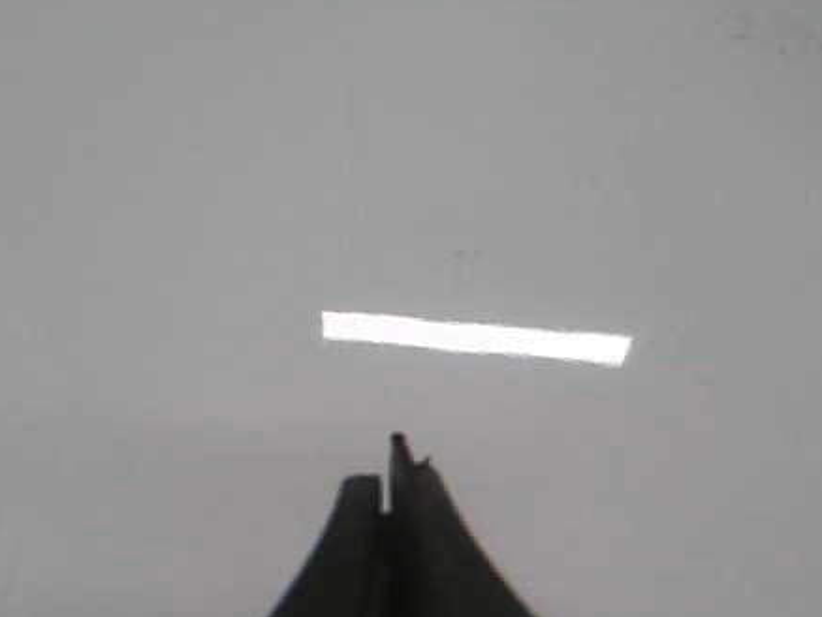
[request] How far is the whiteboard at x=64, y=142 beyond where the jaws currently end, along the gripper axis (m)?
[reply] 0.240 meters
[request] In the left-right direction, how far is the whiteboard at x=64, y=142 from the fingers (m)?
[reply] left: 0.120 meters
